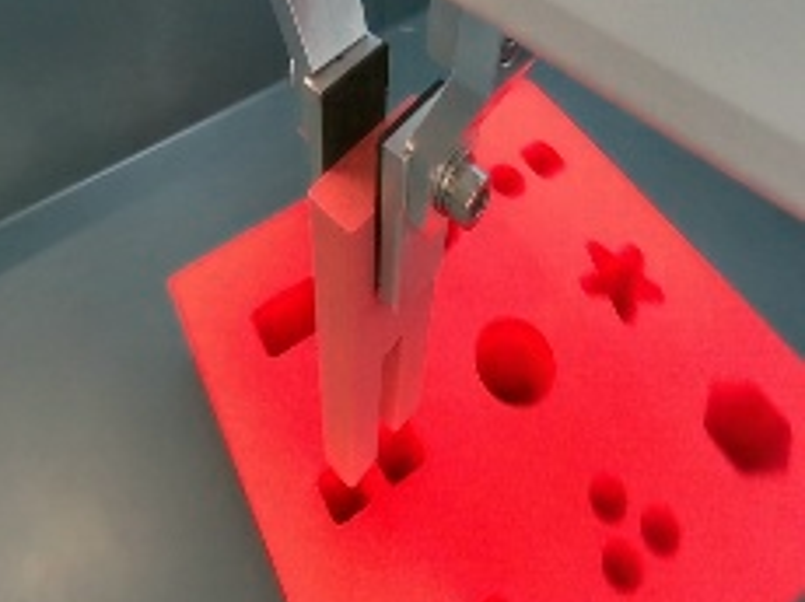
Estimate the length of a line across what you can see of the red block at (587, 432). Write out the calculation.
True size ≈ 23.1 cm
Edge pixels: (271, 554), (791, 354)
Size in the image = √((791 − 271)² + (554 − 354)²) = 557 px
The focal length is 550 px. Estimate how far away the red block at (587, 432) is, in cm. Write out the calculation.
Depth = focal length × true size ÷ size in the image = 550 × 23.1 ÷ 557 = 22.8 cm
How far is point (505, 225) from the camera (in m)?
0.273
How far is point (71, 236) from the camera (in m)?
0.346
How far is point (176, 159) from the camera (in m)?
0.375
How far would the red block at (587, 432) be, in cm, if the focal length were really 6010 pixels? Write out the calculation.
Depth = focal length × true size ÷ size in the image = 6010 × 23.1 ÷ 557 = 249.2 cm
